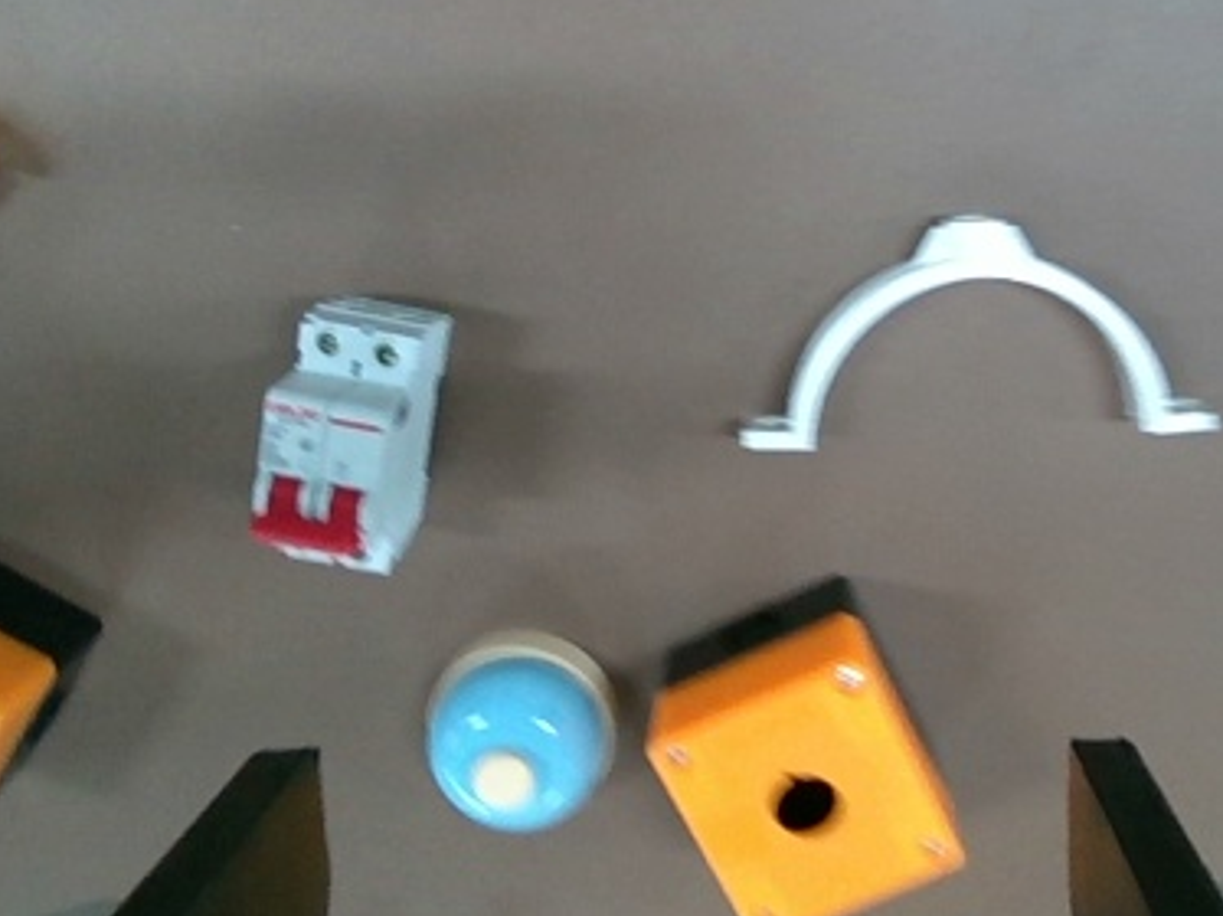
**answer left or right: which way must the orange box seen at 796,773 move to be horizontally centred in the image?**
left

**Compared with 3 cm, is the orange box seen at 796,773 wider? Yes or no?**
yes

